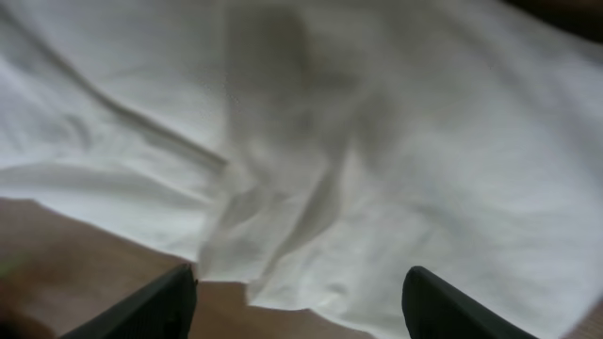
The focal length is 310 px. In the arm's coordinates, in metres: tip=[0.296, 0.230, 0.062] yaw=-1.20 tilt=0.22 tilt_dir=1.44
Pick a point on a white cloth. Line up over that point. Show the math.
White cloth: pixel (399, 151)
Going straight down, the gripper lands at: (326, 191)
Error right in the image ≈ 0.035 m
Error up in the image ≈ 0.024 m
Image right, in the arm's axes = (cos(yaw), sin(yaw)) = (cos(-1.20), sin(-1.20)) = (0.362, -0.932)
Image up, in the arm's axes = (-sin(yaw), cos(yaw)) = (0.932, 0.362)
Move = error right × image right + error up × image up = 0.035 × (0.362, -0.932) + 0.024 × (0.932, 0.362) = (0.035, -0.024) m
Target = tip + move = (0.296, 0.230) + (0.035, -0.024) = (0.331, 0.206) m
Length of the move = √(0.035² + (-0.024)²) = 0.042 m
Lined up to begin with (within 0.02 m)? 0.042 ≥ 0.02, so no
